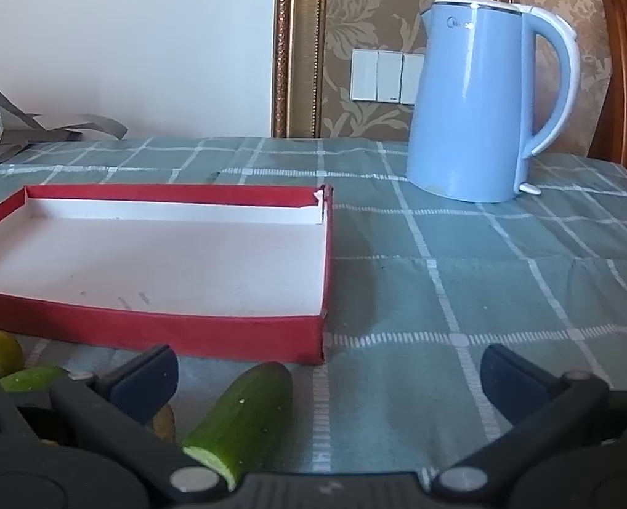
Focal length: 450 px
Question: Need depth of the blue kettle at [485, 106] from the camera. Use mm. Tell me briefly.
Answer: That's 463 millimeters.

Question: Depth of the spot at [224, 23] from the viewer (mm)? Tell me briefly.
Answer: It's roughly 771 millimeters from the lens.

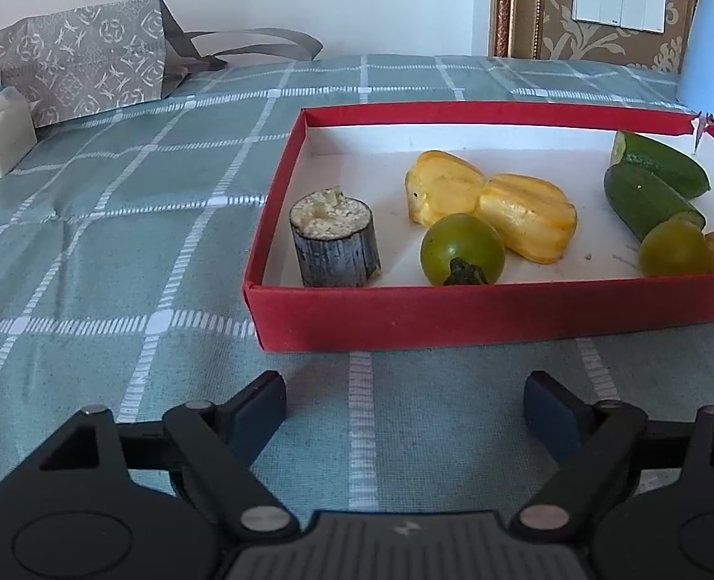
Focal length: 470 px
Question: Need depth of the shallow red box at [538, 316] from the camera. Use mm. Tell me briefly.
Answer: That's 165 millimeters.

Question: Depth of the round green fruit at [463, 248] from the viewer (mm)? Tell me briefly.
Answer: It's roughly 182 millimeters from the lens.

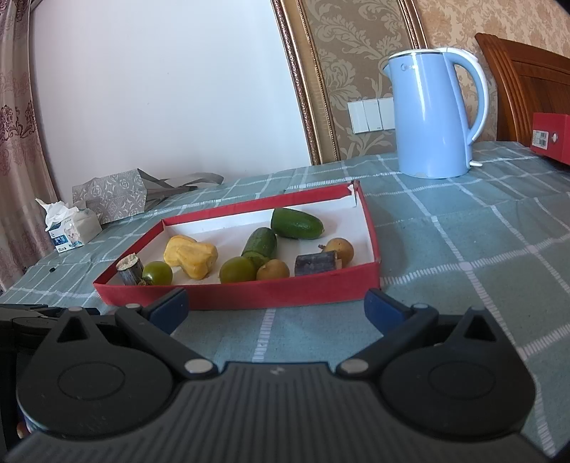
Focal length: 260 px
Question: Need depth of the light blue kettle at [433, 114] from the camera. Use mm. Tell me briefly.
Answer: That's 367 millimeters.

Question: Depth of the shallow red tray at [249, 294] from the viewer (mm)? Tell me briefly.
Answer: It's roughly 211 millimeters from the lens.

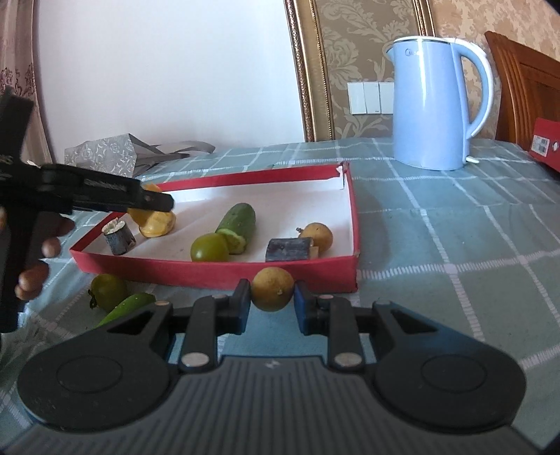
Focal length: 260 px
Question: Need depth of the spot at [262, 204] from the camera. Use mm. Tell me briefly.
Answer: That's 331 millimeters.

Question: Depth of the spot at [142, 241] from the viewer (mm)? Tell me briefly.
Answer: It's roughly 299 millimeters from the lens.

